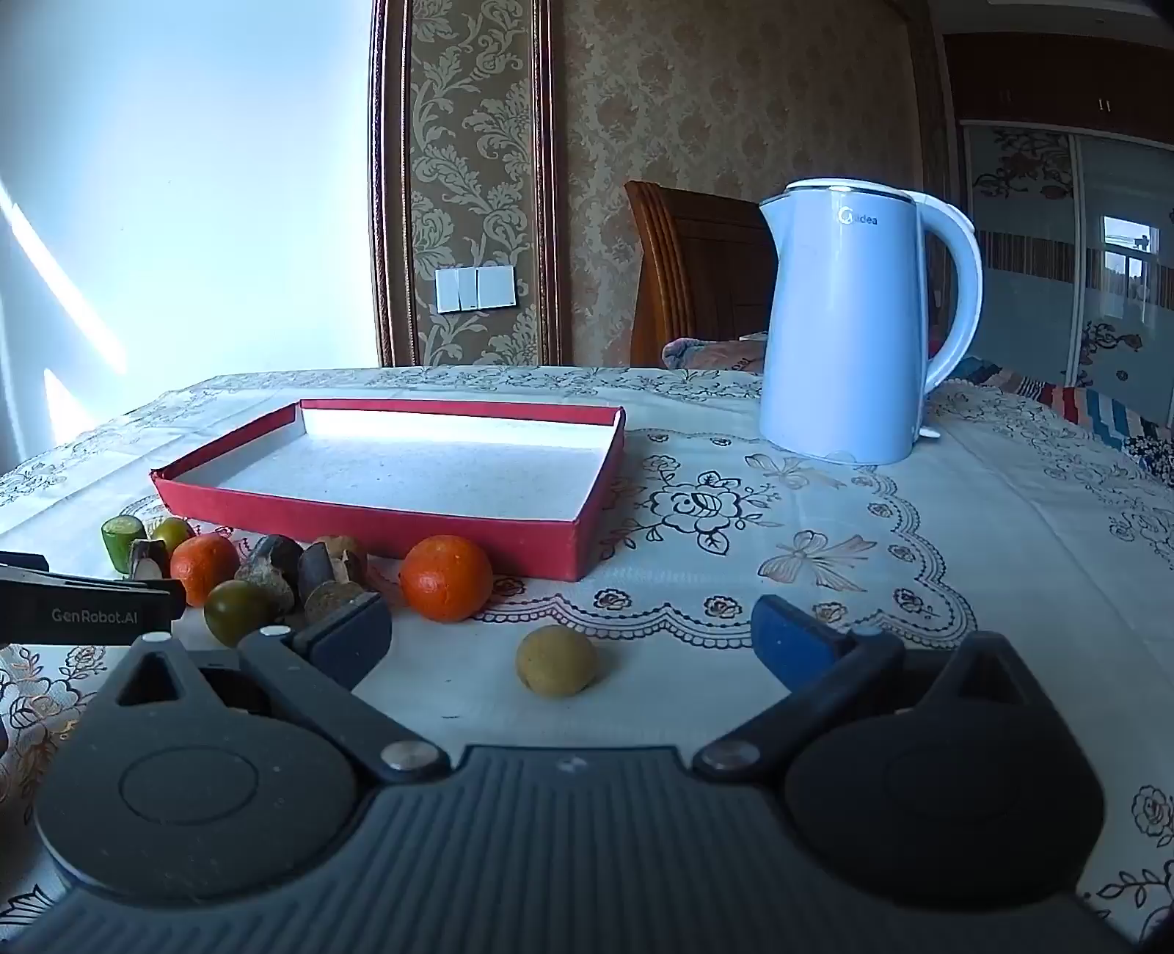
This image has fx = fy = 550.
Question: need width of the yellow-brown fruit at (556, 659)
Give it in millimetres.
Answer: Best guess: 30 mm.

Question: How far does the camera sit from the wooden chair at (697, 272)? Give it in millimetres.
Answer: Roughly 1302 mm from the viewpoint.

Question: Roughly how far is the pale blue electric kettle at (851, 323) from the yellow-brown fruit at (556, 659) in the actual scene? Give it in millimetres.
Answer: 351 mm

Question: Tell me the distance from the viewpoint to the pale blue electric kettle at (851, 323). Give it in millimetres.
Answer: About 385 mm.

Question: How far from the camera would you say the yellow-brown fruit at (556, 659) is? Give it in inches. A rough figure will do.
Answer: Roughly 8 in from the viewpoint.

